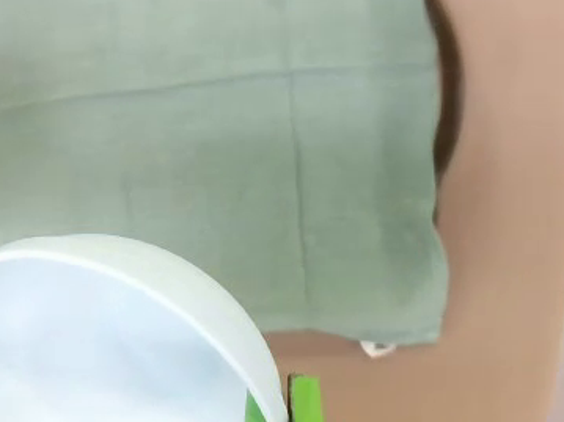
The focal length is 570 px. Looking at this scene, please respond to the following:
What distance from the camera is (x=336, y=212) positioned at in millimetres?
357

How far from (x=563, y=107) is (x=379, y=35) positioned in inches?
5.13

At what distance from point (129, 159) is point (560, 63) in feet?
0.937

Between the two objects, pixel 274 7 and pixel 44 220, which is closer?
pixel 274 7

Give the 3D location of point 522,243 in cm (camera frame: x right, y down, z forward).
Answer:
(16.2, 2.0, 36.1)

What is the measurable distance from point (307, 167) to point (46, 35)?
19.1cm

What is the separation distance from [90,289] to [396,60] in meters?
0.246

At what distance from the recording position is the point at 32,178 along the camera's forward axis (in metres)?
0.363

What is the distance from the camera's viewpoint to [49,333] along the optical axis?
0.521 ft

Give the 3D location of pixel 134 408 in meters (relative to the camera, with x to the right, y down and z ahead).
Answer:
(-0.047, 0.062, 0.169)

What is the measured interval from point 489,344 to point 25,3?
0.393 m

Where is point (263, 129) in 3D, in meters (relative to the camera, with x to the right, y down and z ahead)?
(-0.011, -0.050, 0.347)

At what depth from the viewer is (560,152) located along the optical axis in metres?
0.346

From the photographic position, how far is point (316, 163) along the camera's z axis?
35.0 centimetres

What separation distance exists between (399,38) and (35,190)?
257mm

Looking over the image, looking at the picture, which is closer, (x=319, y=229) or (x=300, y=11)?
(x=300, y=11)

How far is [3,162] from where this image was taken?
36.1 cm

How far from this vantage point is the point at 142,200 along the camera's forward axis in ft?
1.187

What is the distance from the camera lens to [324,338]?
1.249ft

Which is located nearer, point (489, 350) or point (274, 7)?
point (274, 7)

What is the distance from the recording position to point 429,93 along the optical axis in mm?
329
